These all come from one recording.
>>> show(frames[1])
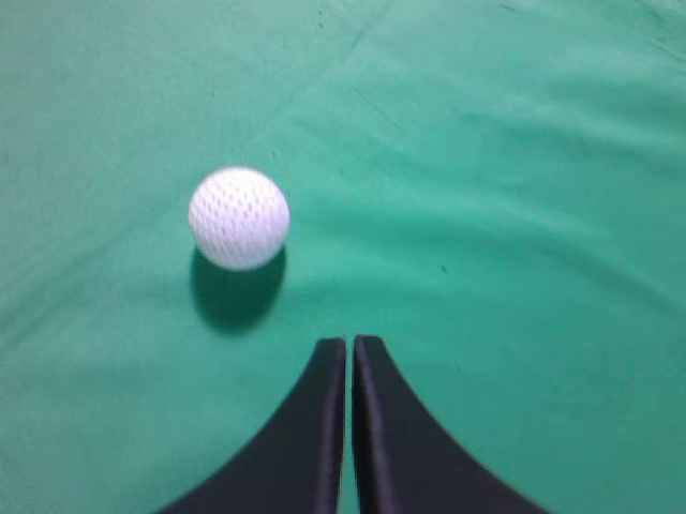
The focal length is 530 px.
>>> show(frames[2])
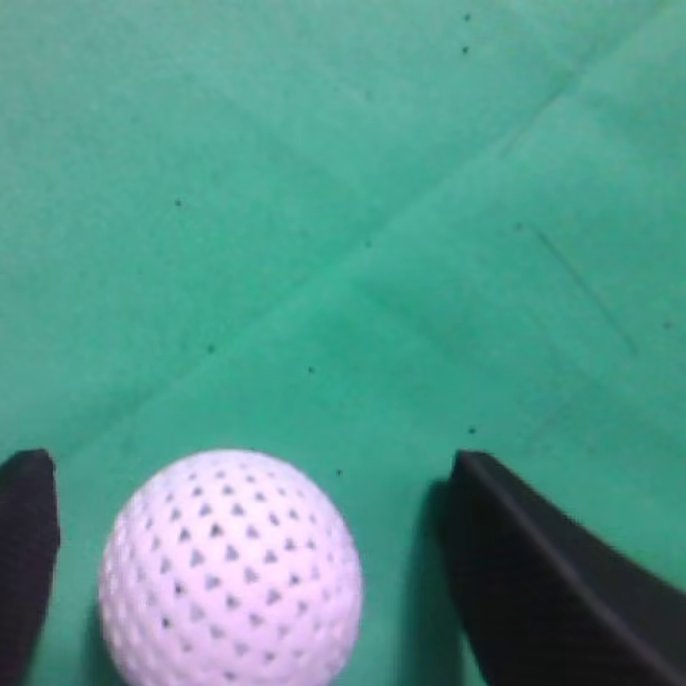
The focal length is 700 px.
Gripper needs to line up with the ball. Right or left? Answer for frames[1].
Left
